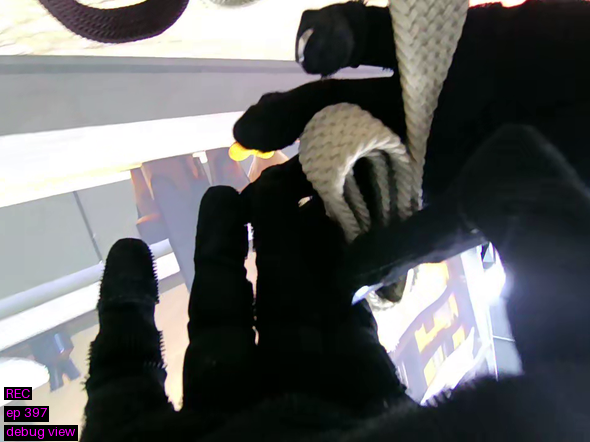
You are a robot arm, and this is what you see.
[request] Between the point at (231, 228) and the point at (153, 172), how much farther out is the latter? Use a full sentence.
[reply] The camera's distance to the point at (153, 172) is greater than its distance to the point at (231, 228) by 32 cm.
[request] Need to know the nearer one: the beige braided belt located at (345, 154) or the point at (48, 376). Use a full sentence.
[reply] Looking at the beige braided belt located at (345, 154) and the point at (48, 376), the camera sits closer to the beige braided belt located at (345, 154).
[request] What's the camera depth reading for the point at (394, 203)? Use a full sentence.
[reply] From the lens, the point at (394, 203) is about 13 cm away.
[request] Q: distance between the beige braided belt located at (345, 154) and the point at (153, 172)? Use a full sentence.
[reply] The vector from the beige braided belt located at (345, 154) to the point at (153, 172) has a length of 38 cm.
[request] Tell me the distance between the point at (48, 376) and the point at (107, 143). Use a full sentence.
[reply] A string stretched from the point at (48, 376) to the point at (107, 143) would measure 26 cm.
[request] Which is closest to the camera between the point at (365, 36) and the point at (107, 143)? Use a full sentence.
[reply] Of the point at (365, 36) and the point at (107, 143), the one in front from the camera's view is the point at (365, 36).
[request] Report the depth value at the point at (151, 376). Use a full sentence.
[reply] The point at (151, 376) appears at a camera distance of 10 cm.
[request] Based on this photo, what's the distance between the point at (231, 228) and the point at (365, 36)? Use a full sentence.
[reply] The real-world distance between the point at (231, 228) and the point at (365, 36) is approximately 8 cm.
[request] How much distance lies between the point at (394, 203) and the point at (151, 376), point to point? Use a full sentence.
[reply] The distance separating the point at (394, 203) and the point at (151, 376) is roughly 10 cm.
